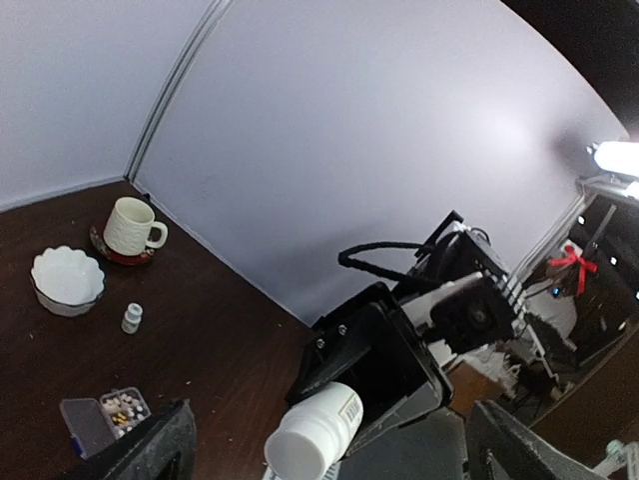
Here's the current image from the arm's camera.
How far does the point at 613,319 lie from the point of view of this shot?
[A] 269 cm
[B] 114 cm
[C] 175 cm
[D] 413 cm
[A] 269 cm
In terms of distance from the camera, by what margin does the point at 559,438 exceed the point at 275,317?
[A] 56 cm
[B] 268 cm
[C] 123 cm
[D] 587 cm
[C] 123 cm
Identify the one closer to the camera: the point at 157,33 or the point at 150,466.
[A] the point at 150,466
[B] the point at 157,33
[A] the point at 150,466
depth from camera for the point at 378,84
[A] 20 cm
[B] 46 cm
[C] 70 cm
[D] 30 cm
[C] 70 cm
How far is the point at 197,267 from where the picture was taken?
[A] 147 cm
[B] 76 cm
[B] 76 cm
